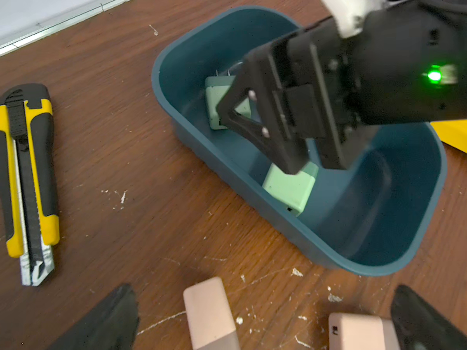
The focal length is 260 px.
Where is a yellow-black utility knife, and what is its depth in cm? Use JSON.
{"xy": [22, 136], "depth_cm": 21.4}
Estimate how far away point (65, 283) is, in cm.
18.8
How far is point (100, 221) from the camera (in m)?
0.211
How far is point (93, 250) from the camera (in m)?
0.201
